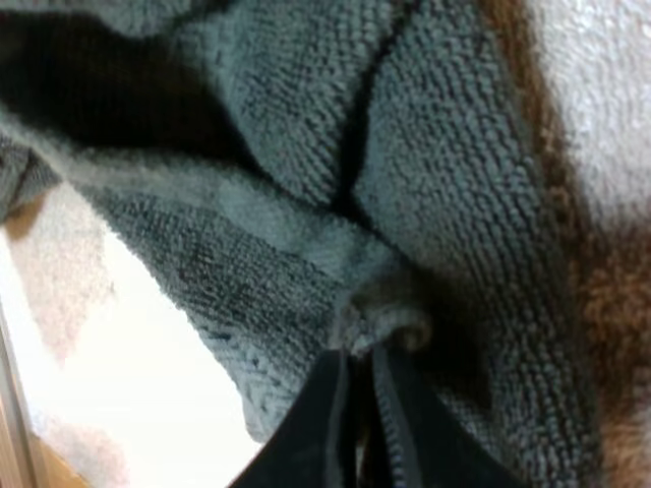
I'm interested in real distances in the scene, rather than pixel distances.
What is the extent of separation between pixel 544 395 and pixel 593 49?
57mm

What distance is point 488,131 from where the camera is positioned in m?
0.10

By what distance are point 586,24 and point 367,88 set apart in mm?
36

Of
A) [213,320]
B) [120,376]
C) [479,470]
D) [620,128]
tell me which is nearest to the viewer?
[479,470]

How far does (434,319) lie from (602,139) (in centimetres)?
4.1

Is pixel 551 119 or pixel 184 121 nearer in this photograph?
pixel 551 119

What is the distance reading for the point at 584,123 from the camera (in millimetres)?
104

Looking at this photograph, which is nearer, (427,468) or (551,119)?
(427,468)

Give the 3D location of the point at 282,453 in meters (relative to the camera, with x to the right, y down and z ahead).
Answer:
(-0.006, 0.022, 0.068)

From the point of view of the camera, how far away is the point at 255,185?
130 millimetres

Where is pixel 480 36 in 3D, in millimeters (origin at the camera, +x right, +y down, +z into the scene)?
(23, -34, 97)

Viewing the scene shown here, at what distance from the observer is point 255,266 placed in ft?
0.45

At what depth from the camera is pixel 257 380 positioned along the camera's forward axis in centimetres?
13.5

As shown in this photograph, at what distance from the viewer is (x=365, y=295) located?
0.11 meters

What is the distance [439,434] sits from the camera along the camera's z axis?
0.237 ft

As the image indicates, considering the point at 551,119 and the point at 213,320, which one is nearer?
the point at 551,119

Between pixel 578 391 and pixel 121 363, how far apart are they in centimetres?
23.3

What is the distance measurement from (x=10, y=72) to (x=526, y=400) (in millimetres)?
145

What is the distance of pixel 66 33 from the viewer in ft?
0.51

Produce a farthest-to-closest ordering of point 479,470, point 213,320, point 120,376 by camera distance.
1. point 120,376
2. point 213,320
3. point 479,470

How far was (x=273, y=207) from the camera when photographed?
5.08 inches

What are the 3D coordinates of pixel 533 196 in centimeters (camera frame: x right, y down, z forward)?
(3.1, -0.9, 9.8)

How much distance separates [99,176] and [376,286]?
0.247ft
